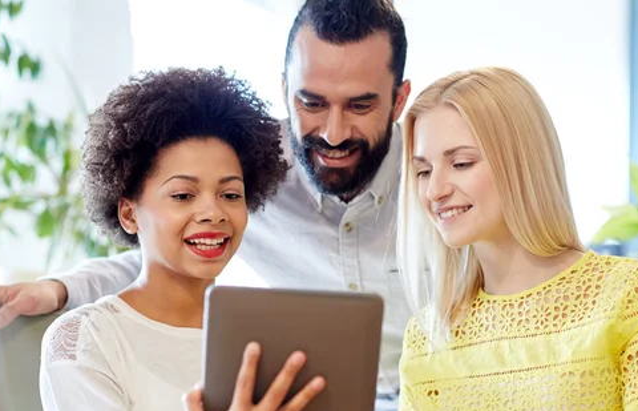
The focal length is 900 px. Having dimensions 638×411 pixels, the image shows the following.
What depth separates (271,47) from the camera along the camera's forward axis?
174 inches

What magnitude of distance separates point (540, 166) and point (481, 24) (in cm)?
324

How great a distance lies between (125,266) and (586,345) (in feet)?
2.99

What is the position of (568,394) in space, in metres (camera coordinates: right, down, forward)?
(0.36, 0.27, 1.30)

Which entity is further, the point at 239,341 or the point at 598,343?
the point at 598,343

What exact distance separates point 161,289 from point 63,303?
344mm

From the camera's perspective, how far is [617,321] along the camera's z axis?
4.23ft

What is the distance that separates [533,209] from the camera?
140 centimetres

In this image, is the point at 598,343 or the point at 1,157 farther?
the point at 1,157

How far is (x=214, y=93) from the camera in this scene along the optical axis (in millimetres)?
1484

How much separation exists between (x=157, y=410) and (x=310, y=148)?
795 millimetres

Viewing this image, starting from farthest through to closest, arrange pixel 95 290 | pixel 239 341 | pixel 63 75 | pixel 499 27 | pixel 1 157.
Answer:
pixel 499 27
pixel 63 75
pixel 1 157
pixel 95 290
pixel 239 341

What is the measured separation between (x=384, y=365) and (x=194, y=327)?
2.13ft

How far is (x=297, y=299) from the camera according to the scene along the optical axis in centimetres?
106

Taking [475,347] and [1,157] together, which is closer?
[475,347]

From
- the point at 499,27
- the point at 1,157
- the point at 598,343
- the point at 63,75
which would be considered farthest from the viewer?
the point at 499,27

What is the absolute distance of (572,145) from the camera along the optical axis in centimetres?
424

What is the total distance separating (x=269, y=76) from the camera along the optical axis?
4.33 meters

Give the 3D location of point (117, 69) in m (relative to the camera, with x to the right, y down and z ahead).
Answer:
(-0.83, -0.56, 3.74)

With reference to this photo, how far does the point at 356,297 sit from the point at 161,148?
493 millimetres

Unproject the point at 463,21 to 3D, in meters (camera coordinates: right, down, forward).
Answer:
(0.73, -0.93, 4.55)

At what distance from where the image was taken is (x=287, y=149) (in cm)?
207

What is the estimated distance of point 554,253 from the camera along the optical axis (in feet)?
4.68
